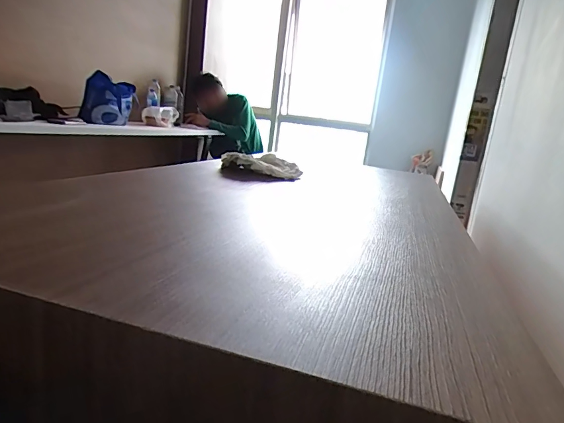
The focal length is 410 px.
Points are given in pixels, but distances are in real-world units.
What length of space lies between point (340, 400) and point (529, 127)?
2.505 ft

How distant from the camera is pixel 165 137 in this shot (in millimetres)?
2270

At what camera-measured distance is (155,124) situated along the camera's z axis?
2.26 meters

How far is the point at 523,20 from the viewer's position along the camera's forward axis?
3.359 ft

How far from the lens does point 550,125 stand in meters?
0.65

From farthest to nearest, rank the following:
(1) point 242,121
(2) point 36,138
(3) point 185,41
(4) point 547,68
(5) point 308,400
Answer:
(1) point 242,121 → (3) point 185,41 → (2) point 36,138 → (4) point 547,68 → (5) point 308,400

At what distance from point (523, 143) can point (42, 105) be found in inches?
68.24

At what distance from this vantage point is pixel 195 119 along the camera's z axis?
2616mm

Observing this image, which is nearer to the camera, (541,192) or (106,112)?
(541,192)

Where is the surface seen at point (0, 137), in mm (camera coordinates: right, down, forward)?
(-927, -246, 1352)

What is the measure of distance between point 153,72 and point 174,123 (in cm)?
47.3

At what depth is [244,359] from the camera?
0.695 feet

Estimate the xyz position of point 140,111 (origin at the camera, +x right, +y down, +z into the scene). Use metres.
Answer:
(-0.777, -0.552, 2.254)

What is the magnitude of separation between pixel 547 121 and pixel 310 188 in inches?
18.23

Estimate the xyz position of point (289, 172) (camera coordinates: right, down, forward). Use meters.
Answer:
(0.017, -0.086, 0.912)

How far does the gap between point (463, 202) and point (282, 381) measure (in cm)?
186.8

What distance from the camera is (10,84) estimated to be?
163.3cm

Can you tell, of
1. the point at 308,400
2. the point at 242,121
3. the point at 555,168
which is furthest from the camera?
the point at 242,121

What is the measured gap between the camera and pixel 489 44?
5.803 ft

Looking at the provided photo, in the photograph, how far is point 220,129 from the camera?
2.67 meters

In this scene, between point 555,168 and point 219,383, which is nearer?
point 219,383

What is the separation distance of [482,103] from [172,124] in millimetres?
1645

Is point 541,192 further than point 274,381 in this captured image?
Yes
